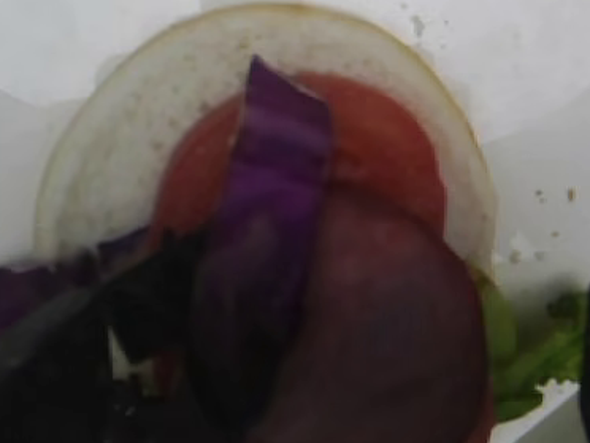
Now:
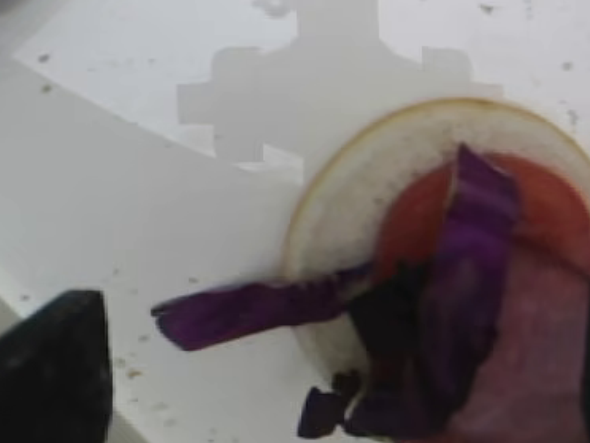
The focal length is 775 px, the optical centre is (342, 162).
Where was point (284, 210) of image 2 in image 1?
[40, 163]
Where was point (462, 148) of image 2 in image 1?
[255, 63]
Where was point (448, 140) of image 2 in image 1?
[244, 57]
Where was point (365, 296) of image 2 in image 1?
[127, 274]
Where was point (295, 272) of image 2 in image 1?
[48, 248]
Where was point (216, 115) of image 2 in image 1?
out of view
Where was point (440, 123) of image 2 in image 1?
[233, 33]
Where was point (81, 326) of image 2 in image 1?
on the gripper
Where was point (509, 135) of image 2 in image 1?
[327, 48]
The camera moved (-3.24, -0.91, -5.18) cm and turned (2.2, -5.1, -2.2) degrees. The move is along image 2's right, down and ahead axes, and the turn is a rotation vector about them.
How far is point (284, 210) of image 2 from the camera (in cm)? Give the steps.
Same point in image 1: (40, 163)
Lens distortion: small
Corrected for the turn = (40, 163) rotated by (-2.2, 5.1, 2.2) degrees = (116, 182)
Disparity in x = 116 − 284 = -168 px
Pixels from centre = 116 − 342 = -226 px
Depth = (focal length × move right − pixels from centre × move ahead) / disparity = (775 × (-3.24) − (-226) × (-5.18)) / (-168) = (-2511 − 1170.68) / (-168) = -3681.68 / (-168) = 21.9 cm
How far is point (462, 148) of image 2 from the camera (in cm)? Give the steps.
Same point in image 1: (255, 63)
Lens distortion: small
Corrected for the turn = (255, 63) rotated by (-2.2, 5.1, 2.2) degrees = (328, 92)
Disparity in x = 328 − 462 = -134 px
Pixels from centre = 328 − 342 = -14 px
Depth = (focal length × move right − pixels from centre × move ahead) / disparity = (775 × (-3.24) − (-14) × (-5.18)) / (-134) = (-2511 − 72.52) / (-134) = -2583.52 / (-134) = 19.3 cm
